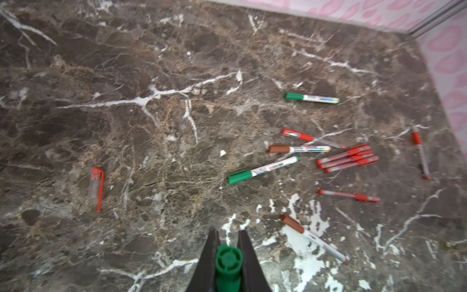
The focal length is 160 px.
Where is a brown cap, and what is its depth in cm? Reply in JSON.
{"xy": [274, 148], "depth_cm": 28.8}
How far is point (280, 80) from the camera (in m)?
0.335
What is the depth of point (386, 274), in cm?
31.4
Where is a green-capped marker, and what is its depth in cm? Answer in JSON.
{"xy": [295, 96], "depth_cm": 32.6}
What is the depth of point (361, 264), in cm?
30.1
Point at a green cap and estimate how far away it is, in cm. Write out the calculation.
Pixel: (242, 175)
Opposite edges: (228, 180), (251, 172)
Size in pixels = √((251 − 228)² + (180 − 172)²) = 24 px
Physical size ≈ 4.0 cm
Depth = focal length × physical size ÷ size in pixels = 160 × 4.0 ÷ 24 = 26.7 cm
